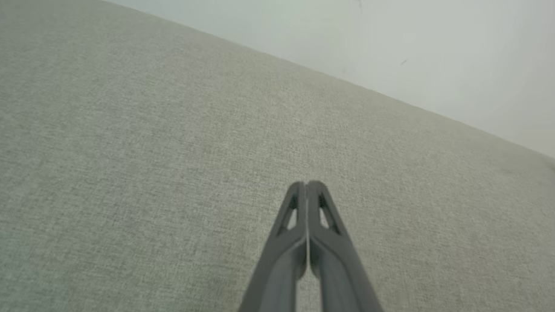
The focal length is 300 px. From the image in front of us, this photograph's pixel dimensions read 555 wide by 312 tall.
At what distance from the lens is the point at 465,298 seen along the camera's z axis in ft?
0.608

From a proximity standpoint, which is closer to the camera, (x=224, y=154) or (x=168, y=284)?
(x=168, y=284)

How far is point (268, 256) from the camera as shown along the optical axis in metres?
0.073

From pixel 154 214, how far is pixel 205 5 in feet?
1.803

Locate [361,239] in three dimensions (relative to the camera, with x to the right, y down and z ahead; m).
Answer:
(0.055, 0.055, 0.193)

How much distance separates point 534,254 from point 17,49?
45.5cm

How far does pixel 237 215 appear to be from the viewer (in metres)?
0.180

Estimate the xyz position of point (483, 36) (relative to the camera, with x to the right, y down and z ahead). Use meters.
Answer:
(0.443, -0.258, 0.587)

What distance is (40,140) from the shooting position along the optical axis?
7.13 inches

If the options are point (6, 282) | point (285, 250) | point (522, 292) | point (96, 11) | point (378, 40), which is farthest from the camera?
point (378, 40)

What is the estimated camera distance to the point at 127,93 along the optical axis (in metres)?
0.230

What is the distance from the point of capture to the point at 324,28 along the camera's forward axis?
0.607m

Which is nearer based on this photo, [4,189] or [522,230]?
[4,189]

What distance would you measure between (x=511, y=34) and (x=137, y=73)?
0.726 m

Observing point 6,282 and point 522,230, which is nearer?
point 6,282

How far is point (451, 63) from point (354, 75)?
0.723 feet

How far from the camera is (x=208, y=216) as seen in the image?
175 mm

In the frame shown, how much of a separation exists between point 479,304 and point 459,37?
600 mm

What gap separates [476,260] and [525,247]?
64 millimetres

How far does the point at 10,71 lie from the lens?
217 millimetres

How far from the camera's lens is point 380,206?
21.8 centimetres

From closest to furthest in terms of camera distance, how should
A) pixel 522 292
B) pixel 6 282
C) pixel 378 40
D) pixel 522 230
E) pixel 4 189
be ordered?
pixel 6 282 < pixel 4 189 < pixel 522 292 < pixel 522 230 < pixel 378 40

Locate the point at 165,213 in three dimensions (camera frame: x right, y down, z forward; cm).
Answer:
(-6.2, 3.2, 17.0)
